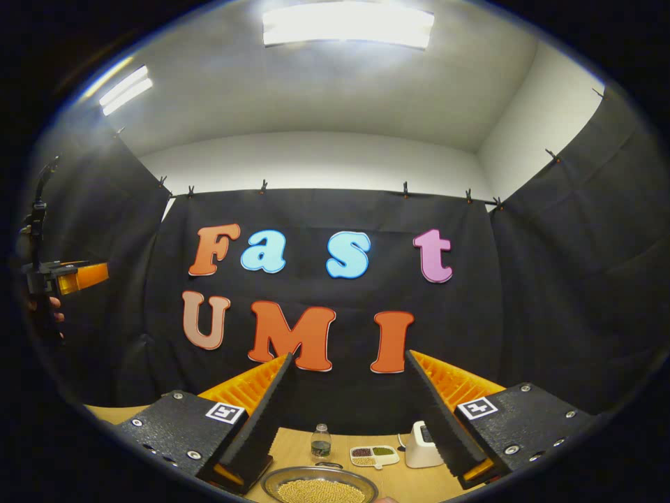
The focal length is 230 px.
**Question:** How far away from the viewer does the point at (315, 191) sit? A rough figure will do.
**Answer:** 32 in

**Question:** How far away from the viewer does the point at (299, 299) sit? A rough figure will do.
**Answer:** 26 in

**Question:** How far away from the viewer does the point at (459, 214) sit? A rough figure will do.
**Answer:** 29 in

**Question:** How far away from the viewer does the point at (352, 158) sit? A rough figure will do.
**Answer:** 59 in

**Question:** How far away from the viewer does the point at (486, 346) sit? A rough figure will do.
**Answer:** 21 in

